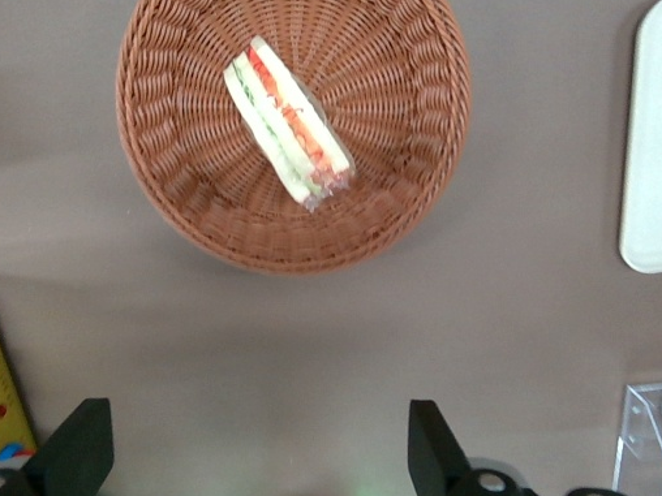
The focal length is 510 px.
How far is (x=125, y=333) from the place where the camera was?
0.543 meters

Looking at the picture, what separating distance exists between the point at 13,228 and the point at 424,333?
444mm

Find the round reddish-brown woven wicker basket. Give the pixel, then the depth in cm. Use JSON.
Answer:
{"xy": [403, 186], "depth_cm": 46.8}

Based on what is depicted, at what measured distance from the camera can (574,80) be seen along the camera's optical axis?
476 millimetres

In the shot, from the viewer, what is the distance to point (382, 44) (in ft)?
1.439

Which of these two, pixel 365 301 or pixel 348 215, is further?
pixel 365 301

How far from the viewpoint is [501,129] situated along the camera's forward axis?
48.8 cm

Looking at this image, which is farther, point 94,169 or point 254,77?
point 94,169

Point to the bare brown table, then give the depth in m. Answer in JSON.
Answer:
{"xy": [11, 121], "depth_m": 0.456}

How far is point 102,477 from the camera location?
0.446 ft

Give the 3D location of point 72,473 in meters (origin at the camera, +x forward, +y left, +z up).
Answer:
(0.119, 0.063, -0.055)

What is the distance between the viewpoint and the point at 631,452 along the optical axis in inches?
24.99

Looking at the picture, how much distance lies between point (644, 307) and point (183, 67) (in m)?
0.538

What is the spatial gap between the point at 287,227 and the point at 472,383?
288 millimetres

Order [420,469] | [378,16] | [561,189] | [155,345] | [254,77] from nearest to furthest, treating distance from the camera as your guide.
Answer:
[420,469]
[254,77]
[378,16]
[561,189]
[155,345]

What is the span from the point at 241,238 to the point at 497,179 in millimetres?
256

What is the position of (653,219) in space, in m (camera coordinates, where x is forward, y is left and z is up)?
(0.530, -0.327, 0.029)

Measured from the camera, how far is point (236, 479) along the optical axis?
0.624 metres

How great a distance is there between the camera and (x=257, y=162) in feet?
1.533
